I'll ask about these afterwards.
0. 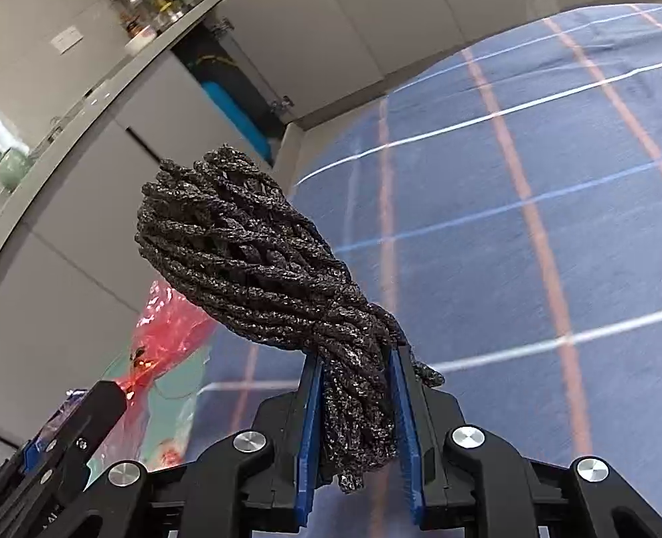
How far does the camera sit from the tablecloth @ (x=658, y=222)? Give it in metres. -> Roughly 0.162 m
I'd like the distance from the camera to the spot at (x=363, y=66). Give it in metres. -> Roughly 1.572 m
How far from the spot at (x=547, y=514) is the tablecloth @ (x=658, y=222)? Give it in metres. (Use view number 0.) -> Roughly 0.176 m
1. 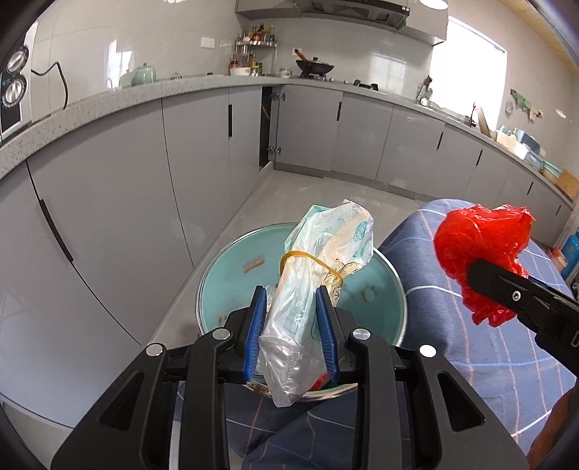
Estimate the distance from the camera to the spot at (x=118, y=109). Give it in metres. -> Roughly 0.297 m
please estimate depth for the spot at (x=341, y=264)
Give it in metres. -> Roughly 0.138 m
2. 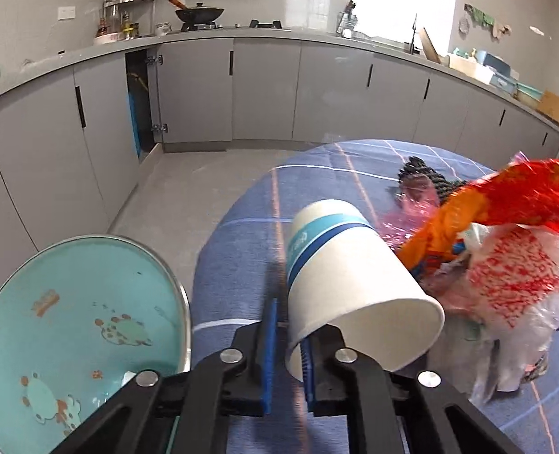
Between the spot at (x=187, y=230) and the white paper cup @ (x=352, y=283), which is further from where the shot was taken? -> The spot at (x=187, y=230)
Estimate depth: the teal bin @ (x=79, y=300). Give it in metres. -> Roughly 0.232 m
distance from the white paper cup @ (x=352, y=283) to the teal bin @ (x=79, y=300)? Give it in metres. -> Roughly 0.291 m
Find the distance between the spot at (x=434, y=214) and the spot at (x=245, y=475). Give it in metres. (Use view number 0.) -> Roughly 0.210 m
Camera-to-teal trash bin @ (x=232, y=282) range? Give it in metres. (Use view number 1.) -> Roughly 0.275 m
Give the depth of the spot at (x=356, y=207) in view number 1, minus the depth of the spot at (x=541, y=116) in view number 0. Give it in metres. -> -0.088 m
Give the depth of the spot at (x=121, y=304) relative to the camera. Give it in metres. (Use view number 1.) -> Roughly 0.460 m
